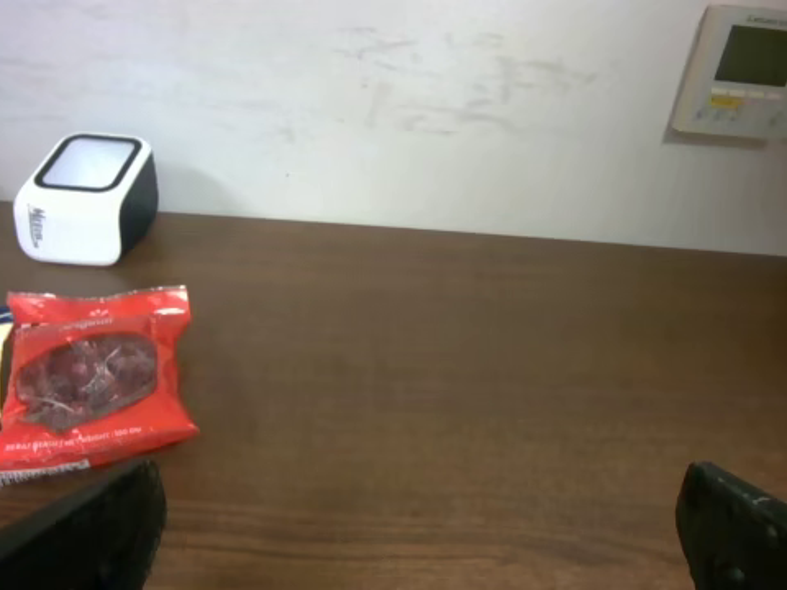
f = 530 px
Question: How far must the arm move sideways so the gripper is aligned with the red sachet? Measure in cm. A rough figure will do.
Answer: Left 18cm

Question: Along the gripper's pointing direction, would the red sachet lie beyond a 30cm advance?
Answer: No

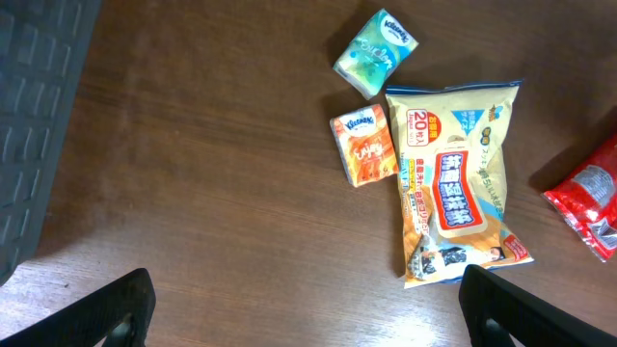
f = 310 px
Question: How far must the arm move sideways so the gripper is aligned with the packet at pixel (x=450, y=121)? Measure in cm. A rough figure will do.
Answer: Right 14cm

Question: Along the gripper's pointing direction, would the bag at pixel (x=581, y=198) lie beyond a 50cm advance?
Answer: No

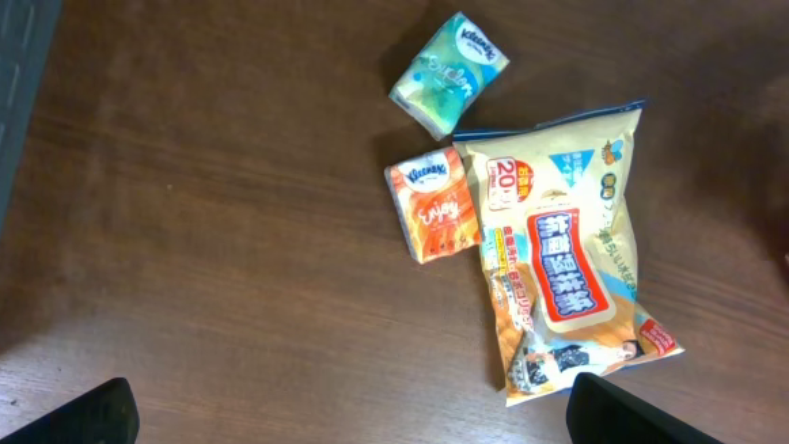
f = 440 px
Question: How far must the arm move sideways so the gripper is aligned with the orange kleenex pack? Measure in cm. A rough figure will do.
Answer: Right 5cm

Question: Along the gripper's pointing direction, would the packet at pixel (x=458, y=63) lie beyond a 12cm advance?
Answer: Yes

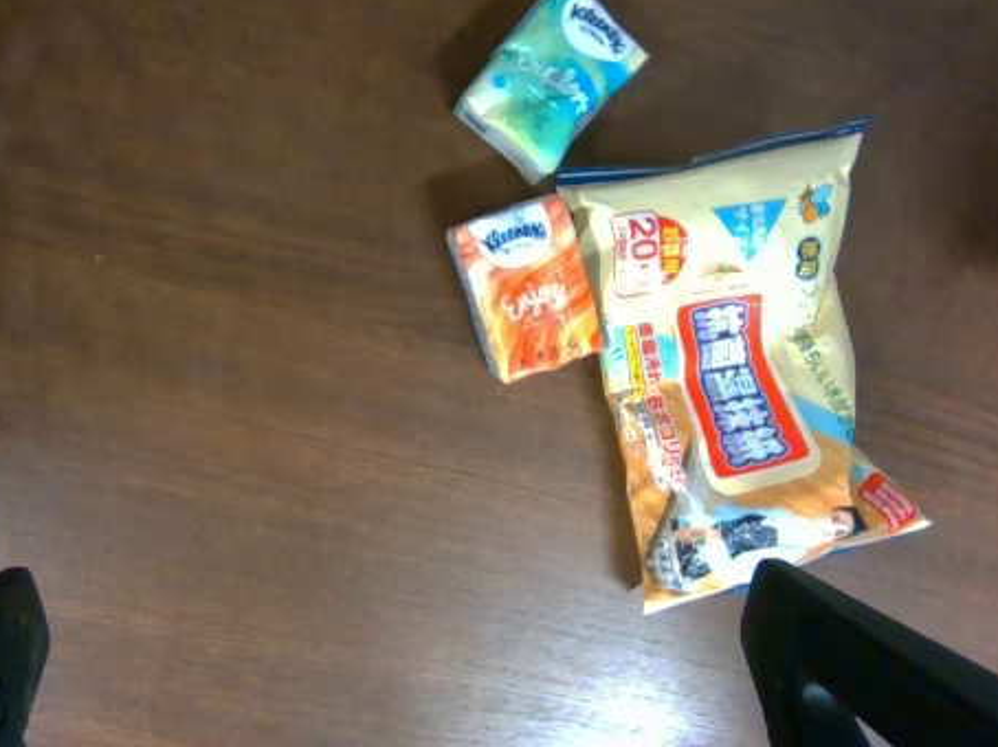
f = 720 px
Question: How far must the arm move sideways so the gripper is aligned with the packet at pixel (x=570, y=56)? Measure in cm. A rough figure will do.
Answer: Right 8cm

Question: Along the gripper's pointing direction, would the orange kleenex pack lie beyond a 51cm advance?
Answer: No

